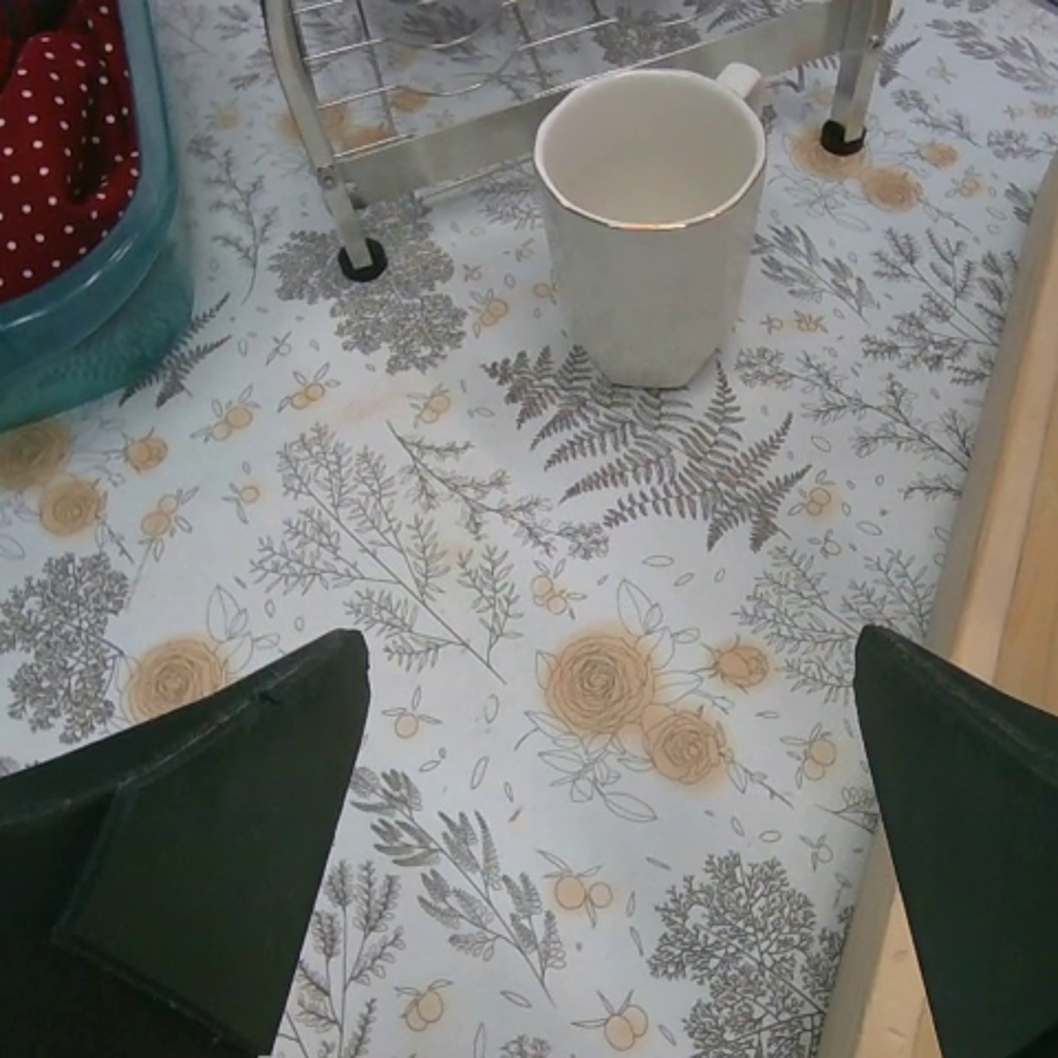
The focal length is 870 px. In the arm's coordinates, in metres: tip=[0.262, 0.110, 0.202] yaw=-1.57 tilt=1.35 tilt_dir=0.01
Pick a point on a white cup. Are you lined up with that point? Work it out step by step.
White cup: pixel (649, 159)
Going straight down, the gripper lands at: (632, 826)
Offset right in the image ≈ 0.010 m
Offset up in the image ≈ 0.236 m
Image right, in the arm's axes = (cos(yaw), sin(yaw)) = (cos(-1.57), sin(-1.57)) = (0.001, -1.000)
Image up, in the arm's axes = (-sin(yaw), cos(yaw)) = (1.000, 0.001)
Move = offset right × image right + offset up × image up = 0.010 × (0.001, -1.000) + 0.236 × (1.000, 0.001) = (0.236, -0.010) m
Goal = tip + move = (0.262, 0.110) + (0.236, -0.010) = (0.498, 0.100) m
Distance to move = √(0.236² + (-0.010)²) = 0.236 m
Lined up (within 0.02 m)? 0.236 ≥ 0.02, so no
